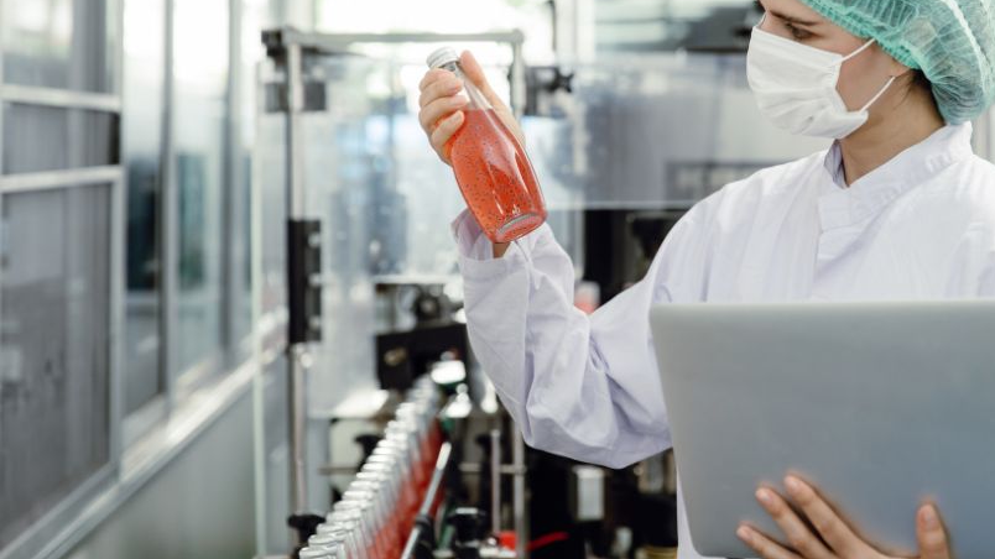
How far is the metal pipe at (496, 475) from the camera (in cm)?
211.3
